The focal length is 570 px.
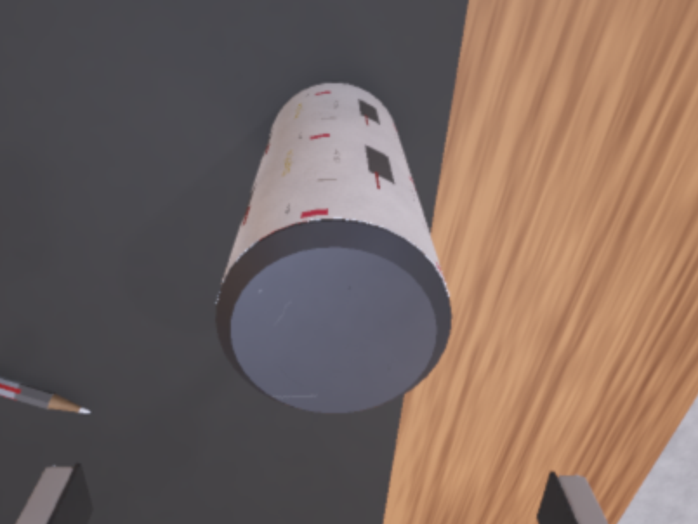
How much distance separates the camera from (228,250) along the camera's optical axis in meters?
0.27

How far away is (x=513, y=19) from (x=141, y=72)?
0.479ft

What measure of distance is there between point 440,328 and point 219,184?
153 millimetres

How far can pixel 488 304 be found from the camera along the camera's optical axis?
28.5cm

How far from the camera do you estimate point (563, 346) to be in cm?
29.9

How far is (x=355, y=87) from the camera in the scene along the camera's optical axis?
223mm

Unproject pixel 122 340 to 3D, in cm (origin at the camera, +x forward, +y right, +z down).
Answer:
(29.0, -11.8, 4.1)

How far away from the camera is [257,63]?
0.735ft

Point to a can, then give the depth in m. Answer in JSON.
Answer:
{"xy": [334, 262], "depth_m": 0.115}

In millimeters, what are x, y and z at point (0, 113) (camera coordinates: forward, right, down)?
(230, -145, -62)

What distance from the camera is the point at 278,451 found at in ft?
1.09

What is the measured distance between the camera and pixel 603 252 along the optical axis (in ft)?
0.89

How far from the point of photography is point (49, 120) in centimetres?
23.2
